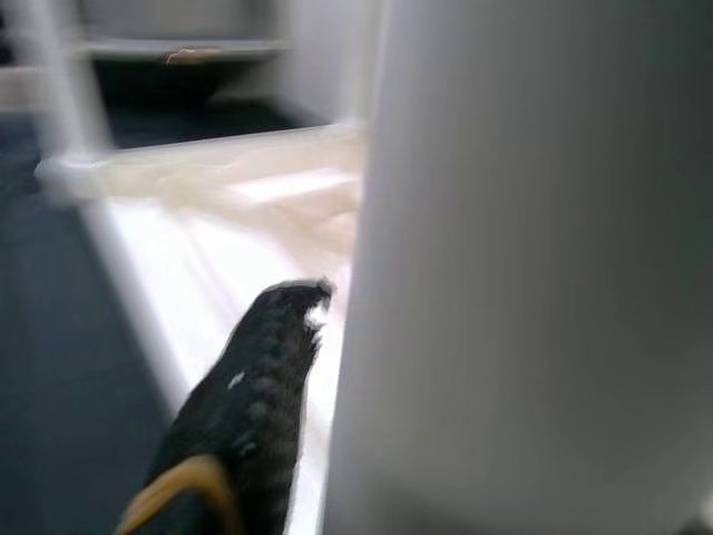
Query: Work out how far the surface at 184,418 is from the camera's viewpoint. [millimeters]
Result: 61 mm.
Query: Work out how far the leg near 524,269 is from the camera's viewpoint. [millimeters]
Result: 56 mm.
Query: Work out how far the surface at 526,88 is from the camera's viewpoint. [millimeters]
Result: 51 mm.
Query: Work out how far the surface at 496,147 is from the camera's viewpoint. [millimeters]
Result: 54 mm.
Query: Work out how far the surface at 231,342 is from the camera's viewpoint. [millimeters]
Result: 73 mm.
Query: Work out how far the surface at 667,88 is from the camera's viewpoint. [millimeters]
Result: 47 mm.
